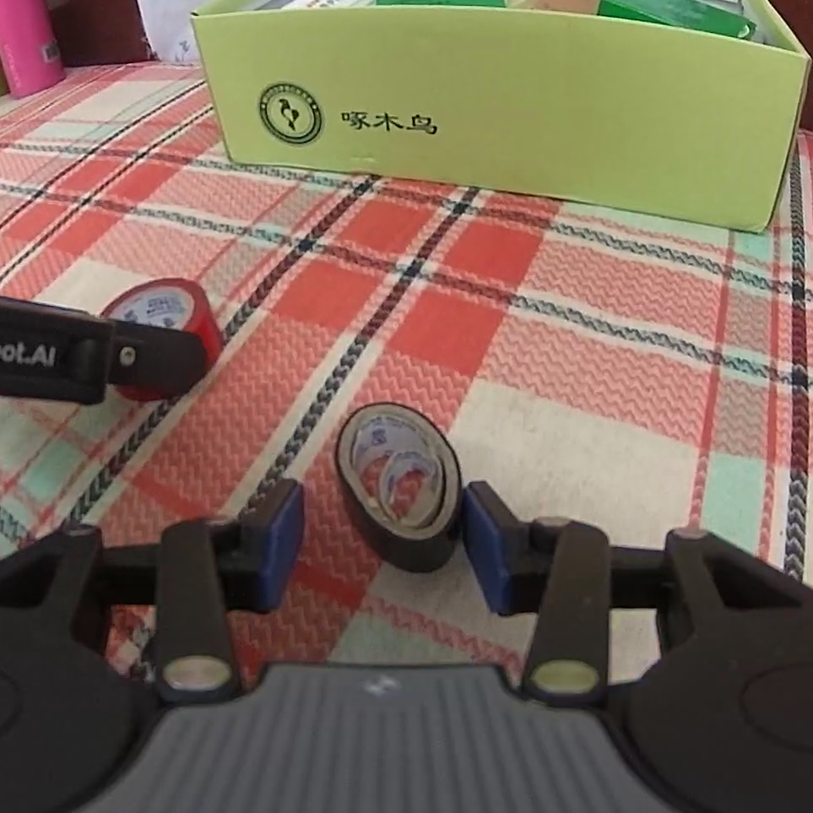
**Question:** Calling sorted(objects, key=lambda o: o.y) on pixel coordinates with y pointing down, which is first, the pink bottle seen at <16, 14> or the black tape roll?
**Answer:** the pink bottle

**Question:** Would the black tape roll lead if the pink bottle seen at <16, 14> and the black tape roll got reeled in toward the camera together?
**Answer:** yes

**Question:** To shift a digital zoom from framing the pink bottle seen at <16, 14> to framing the black tape roll, which horizontal direction must the view pan in the image, left or right?
**Answer:** right

**Question:** Suppose the camera faces due south. Is the black tape roll on the east or west side of the pink bottle seen at <16, 14>?
**Answer:** west

